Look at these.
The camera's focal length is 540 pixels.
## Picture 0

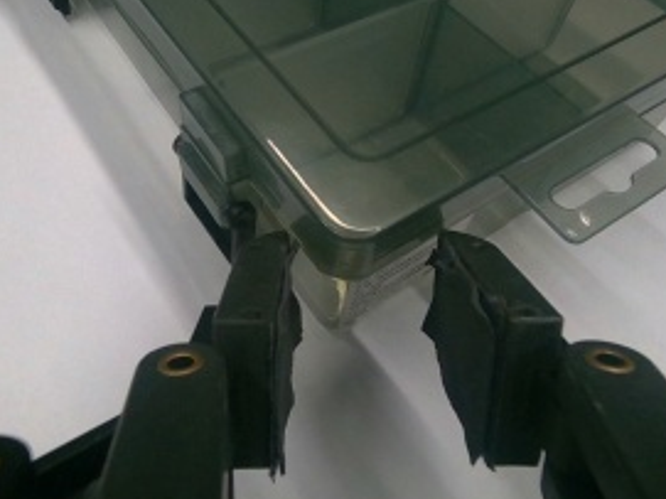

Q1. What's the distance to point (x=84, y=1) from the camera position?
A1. 18.2 cm

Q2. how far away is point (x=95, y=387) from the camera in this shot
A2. 11.8 cm

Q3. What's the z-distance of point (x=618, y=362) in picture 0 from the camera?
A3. 6.6 cm

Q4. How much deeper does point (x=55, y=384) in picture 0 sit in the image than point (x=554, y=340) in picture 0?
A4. 4.9 cm

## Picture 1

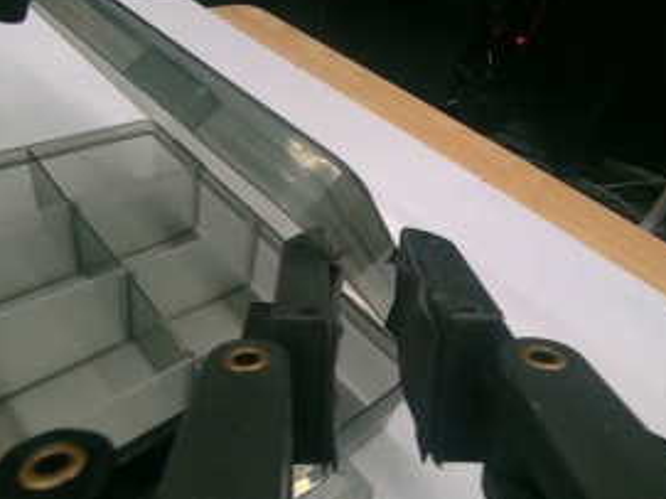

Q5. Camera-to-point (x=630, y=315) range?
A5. 30.5 cm

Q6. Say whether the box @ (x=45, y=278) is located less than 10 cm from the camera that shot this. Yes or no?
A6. No

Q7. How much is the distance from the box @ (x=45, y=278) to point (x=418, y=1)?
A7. 144.2 cm

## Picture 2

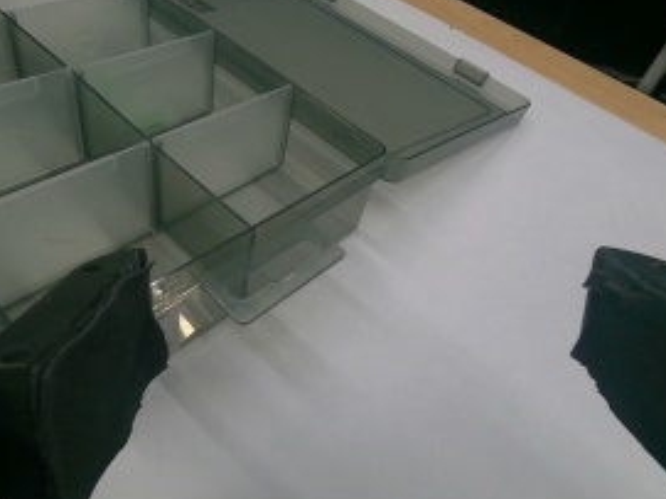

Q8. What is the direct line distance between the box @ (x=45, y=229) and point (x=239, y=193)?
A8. 8.0 cm

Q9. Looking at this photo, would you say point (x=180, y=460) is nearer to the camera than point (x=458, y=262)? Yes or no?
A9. Yes

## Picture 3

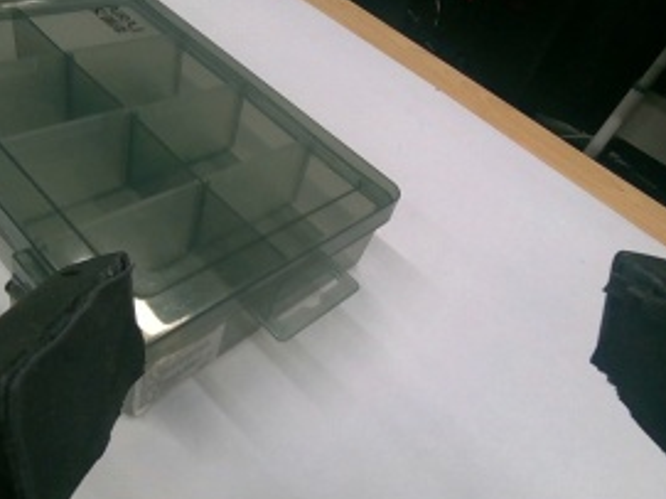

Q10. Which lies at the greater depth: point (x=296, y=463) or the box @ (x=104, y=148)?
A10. The box @ (x=104, y=148)

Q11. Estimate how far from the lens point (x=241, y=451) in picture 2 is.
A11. 15.3 cm

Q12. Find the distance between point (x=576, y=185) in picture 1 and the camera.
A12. 178.4 cm

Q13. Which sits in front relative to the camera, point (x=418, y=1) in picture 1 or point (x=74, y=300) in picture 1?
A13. Point (x=74, y=300) in picture 1

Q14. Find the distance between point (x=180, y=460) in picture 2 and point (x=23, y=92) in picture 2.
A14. 13.2 cm

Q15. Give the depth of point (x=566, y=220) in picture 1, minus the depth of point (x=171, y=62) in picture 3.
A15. 13.0 cm

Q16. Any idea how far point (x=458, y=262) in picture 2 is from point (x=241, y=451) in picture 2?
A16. 11.5 cm

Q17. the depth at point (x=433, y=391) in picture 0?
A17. 12.5 cm

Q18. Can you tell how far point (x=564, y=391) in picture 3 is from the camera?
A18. 24.2 cm

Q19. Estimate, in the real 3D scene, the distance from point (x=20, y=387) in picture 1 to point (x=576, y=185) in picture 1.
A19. 185.5 cm

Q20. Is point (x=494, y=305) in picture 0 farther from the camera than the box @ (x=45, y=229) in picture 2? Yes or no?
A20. No

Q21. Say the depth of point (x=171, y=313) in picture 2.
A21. 14.7 cm

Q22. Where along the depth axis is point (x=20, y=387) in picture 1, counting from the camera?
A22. 19.5 cm

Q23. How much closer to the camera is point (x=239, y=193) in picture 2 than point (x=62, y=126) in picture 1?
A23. 11.6 cm

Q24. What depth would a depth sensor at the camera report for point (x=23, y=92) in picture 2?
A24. 17.7 cm

